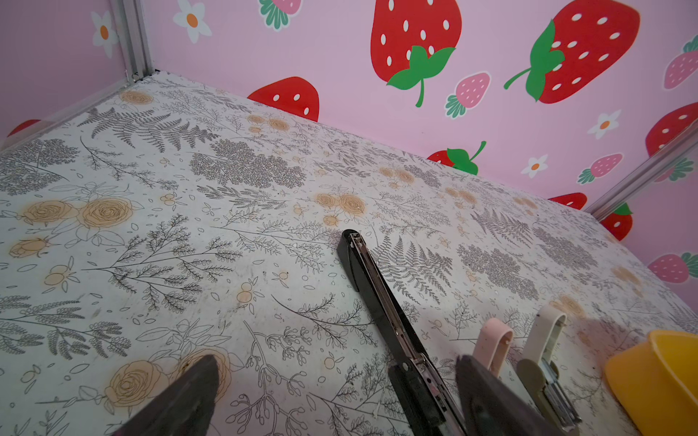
Projected onto the approach axis, the distance from the fingertips to the cream stapler at (x=544, y=331) comes to 10.9 cm.
Relative to my fingers, the cream stapler at (x=544, y=331) is on my right.
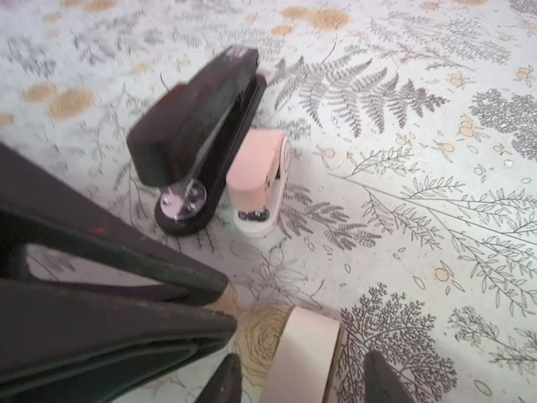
Projected onto the approach axis, the distance from the fingertips to the black stapler at (x=198, y=130) comes to 10.8 cm.
Relative to my fingers, the black stapler at (x=198, y=130) is on my left.
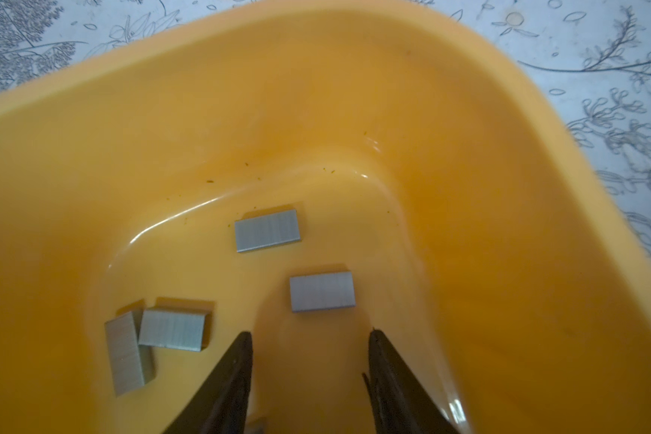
Projected onto the approach axis, the distance from the fingertips to the staples comes to 1.1 cm.
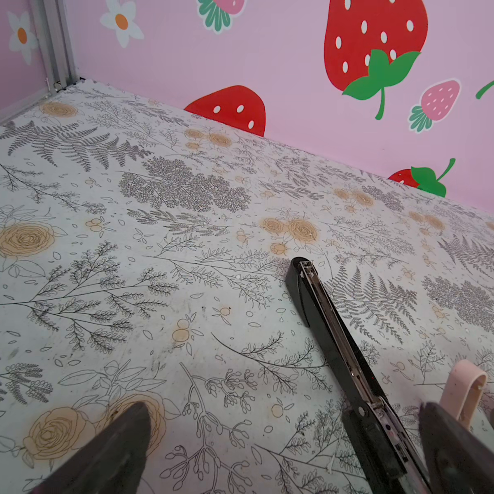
Projected onto the approach axis, the distance from the fingertips to the stapler at (x=332, y=342) comes to 11.7 cm.
